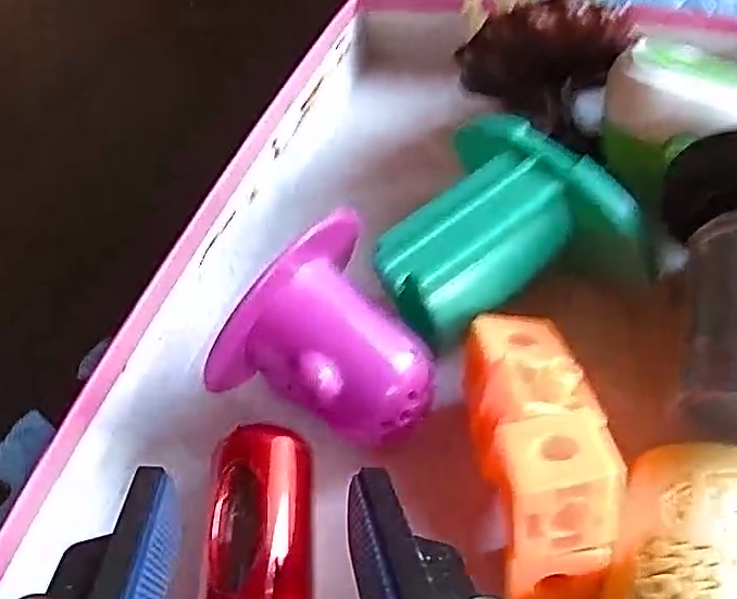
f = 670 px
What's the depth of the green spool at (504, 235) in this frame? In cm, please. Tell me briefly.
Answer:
Close to 16.4cm.
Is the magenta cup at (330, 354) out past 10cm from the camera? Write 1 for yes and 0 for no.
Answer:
1
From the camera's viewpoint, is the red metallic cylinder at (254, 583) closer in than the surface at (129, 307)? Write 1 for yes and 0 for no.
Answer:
1
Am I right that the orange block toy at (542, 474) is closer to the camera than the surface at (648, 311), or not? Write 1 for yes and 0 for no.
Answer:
1
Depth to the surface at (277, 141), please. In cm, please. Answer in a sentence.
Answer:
The surface at (277, 141) sits about 22.7cm away.
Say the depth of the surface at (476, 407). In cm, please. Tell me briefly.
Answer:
Roughly 14.8cm from the viewpoint.
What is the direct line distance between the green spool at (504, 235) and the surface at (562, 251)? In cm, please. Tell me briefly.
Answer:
Looks like 2.1cm.
